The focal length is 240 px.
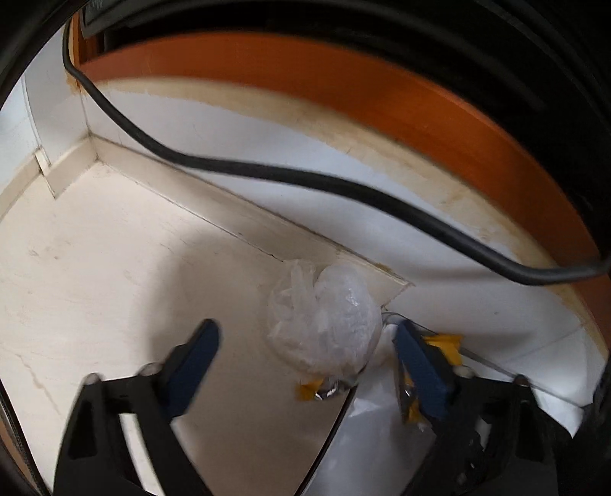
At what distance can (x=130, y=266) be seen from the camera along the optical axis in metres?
0.144

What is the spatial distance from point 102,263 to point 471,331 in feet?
0.955

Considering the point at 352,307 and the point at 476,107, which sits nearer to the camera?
the point at 476,107

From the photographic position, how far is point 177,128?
0.371 feet

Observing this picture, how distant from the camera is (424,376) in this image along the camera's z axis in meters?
0.072

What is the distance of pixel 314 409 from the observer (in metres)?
0.128

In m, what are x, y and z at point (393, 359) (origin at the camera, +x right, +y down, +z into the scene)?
(0.064, 0.073, 0.150)

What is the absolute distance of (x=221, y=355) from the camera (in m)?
0.138

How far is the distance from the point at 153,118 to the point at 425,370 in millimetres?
206

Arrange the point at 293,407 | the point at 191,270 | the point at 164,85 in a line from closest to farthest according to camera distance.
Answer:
the point at 164,85 < the point at 293,407 < the point at 191,270

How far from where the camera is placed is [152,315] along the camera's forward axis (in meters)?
0.132

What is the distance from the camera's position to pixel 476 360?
0.499ft

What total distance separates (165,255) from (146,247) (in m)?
0.020

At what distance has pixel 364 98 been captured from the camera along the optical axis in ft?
0.218

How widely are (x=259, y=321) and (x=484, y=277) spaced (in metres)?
0.142

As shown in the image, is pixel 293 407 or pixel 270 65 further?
pixel 293 407

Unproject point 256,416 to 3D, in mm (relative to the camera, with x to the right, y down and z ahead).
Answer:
(-30, 99, 120)
